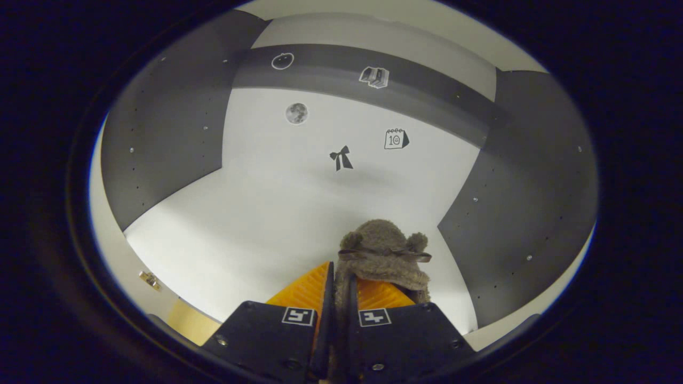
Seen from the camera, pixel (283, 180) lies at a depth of 12.1 inches.
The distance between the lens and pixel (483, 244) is 6.8 inches.
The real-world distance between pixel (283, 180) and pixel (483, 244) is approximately 14.1 inches.
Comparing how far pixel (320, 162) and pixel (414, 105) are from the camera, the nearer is pixel (414, 105).
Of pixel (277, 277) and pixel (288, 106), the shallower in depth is pixel (277, 277).
